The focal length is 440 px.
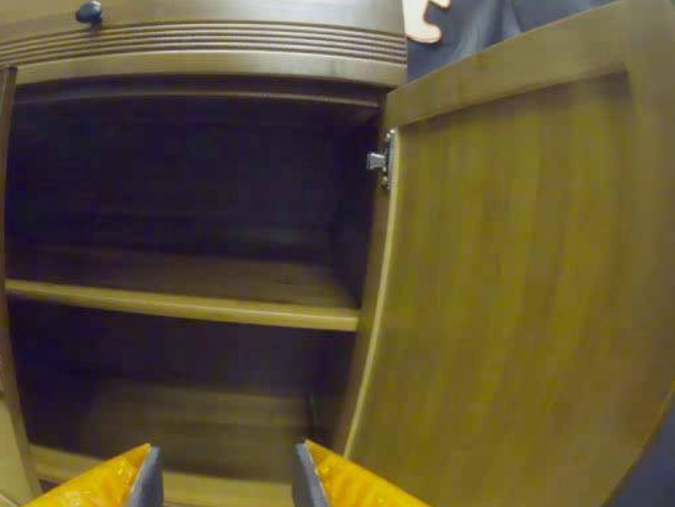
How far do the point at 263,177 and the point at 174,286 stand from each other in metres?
0.30

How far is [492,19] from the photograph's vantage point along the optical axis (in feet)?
3.39

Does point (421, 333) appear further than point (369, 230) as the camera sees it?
No

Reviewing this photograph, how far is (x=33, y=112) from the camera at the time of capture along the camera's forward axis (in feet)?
1.15

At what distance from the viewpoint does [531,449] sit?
16.3 centimetres

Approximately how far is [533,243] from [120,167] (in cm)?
64.5

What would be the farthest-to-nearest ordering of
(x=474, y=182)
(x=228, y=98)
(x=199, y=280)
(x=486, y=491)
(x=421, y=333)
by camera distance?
(x=199, y=280), (x=228, y=98), (x=421, y=333), (x=474, y=182), (x=486, y=491)

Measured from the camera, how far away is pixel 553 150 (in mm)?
171

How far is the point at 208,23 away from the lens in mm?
311

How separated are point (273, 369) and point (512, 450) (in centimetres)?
61.5

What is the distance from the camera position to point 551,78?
0.538ft

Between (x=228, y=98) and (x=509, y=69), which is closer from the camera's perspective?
(x=509, y=69)

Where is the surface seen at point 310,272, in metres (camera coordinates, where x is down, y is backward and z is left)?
(0.030, -0.581, 0.036)

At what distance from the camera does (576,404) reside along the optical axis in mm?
145

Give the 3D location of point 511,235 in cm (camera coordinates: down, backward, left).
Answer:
(-1.1, -20.4, -8.9)

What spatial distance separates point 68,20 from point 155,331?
605 mm

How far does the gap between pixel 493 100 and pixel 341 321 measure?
0.26 m

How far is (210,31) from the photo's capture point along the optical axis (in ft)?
1.02

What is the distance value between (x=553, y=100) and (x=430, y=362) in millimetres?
195

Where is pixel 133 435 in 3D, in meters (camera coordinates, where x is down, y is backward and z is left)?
(0.304, -0.515, 0.286)

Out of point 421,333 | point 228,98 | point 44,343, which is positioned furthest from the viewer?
point 44,343

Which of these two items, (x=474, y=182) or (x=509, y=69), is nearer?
(x=509, y=69)

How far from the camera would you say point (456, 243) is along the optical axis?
0.26 m
